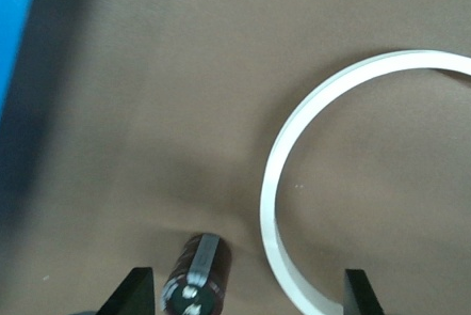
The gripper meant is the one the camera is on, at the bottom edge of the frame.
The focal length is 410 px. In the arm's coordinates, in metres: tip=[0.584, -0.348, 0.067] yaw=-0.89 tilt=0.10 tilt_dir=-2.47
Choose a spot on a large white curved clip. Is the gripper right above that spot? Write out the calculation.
Large white curved clip: pixel (269, 204)
Going straight down, the gripper lands at: (255, 230)
Gap right in the image ≈ 0.008 m
Gap up in the image ≈ 0.023 m
Image right, in the arm's axes = (cos(yaw), sin(yaw)) = (cos(-0.89), sin(-0.89)) = (0.629, -0.777)
Image up, in the arm's axes = (-sin(yaw), cos(yaw)) = (0.777, 0.629)
Move = gap right * image right + gap up * image up = 0.008 * (0.629, -0.777) + 0.023 * (0.777, 0.629) = (0.023, 0.008) m
Goal = tip + move = (0.584, -0.348) + (0.023, 0.008) = (0.607, -0.340) m
Distance to move = sqrt(0.023^2 + 0.008^2) = 0.024 m
Lined up (within 0.02 m)? 0.024 >= 0.02, so no
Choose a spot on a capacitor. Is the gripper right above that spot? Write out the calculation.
Capacitor: pixel (197, 281)
Going straight down, the gripper lands at: (255, 230)
Gap right in the image ≈ -0.026 m
Gap up in the image ≈ -0.007 m
Image right, in the arm's axes = (cos(yaw), sin(yaw)) = (cos(-0.89), sin(-0.89)) = (0.629, -0.777)
Image up, in the arm's axes = (-sin(yaw), cos(yaw)) = (0.777, 0.629)
Move = gap right * image right + gap up * image up = -0.026 * (0.629, -0.777) + (-0.007) * (0.777, 0.629) = (-0.022, 0.016) m
Goal = tip + move = (0.584, -0.348) + (-0.022, 0.016) = (0.562, -0.332) m
Distance to move = sqrt((-0.022)^2 + 0.016^2) = 0.027 m
Lined up (within 0.02 m)? 0.027 >= 0.02, so no
